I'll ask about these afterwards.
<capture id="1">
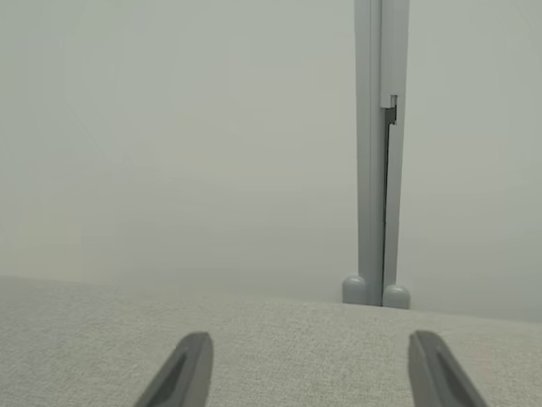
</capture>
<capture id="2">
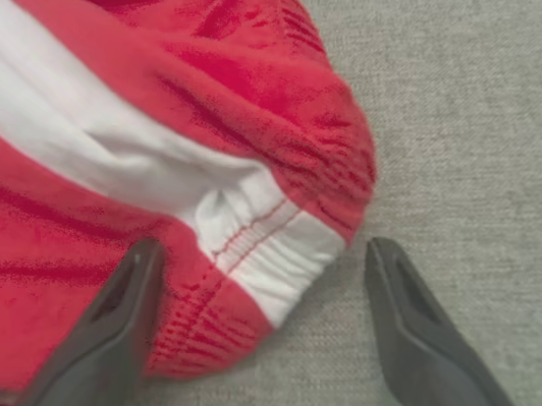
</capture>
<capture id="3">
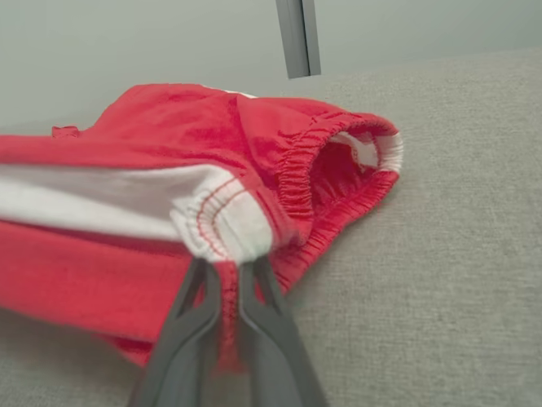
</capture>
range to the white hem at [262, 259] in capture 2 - 9.5 centimetres
